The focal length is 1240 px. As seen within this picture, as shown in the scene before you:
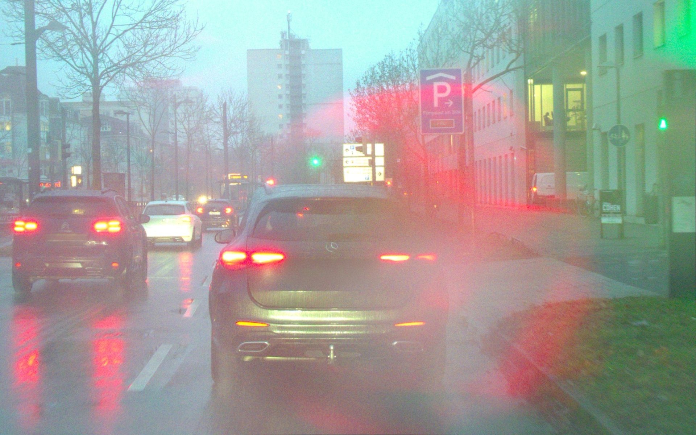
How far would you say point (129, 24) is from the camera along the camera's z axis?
147 ft

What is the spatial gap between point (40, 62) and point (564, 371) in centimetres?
2682

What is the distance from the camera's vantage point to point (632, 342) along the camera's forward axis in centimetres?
1058

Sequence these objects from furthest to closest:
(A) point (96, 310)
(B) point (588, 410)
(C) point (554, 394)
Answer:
(A) point (96, 310) > (C) point (554, 394) > (B) point (588, 410)

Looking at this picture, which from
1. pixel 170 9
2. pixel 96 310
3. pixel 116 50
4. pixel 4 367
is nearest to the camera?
pixel 4 367

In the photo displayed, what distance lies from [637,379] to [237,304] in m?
2.87

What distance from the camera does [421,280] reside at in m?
8.85

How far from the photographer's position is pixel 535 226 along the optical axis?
876cm

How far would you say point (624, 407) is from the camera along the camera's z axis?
26.0ft

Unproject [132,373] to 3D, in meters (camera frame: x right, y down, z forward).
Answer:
(-1.46, 1.09, 8.49)

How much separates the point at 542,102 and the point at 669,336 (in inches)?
2221

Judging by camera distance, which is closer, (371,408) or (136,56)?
(371,408)

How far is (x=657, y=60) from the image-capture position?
38.2 metres

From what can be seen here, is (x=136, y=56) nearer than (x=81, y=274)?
No

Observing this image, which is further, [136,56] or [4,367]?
[136,56]

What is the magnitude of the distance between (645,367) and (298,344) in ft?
8.39

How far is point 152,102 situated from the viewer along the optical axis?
59.0 m

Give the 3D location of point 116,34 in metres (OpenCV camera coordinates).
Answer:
(-8.31, -6.41, 45.00)

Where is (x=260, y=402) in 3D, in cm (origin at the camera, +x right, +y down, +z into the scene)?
(-60, 131, 867)

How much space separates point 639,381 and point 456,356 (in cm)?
128

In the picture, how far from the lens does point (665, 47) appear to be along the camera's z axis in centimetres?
3744

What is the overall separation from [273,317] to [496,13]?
2525cm

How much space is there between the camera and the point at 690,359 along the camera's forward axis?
9115 millimetres
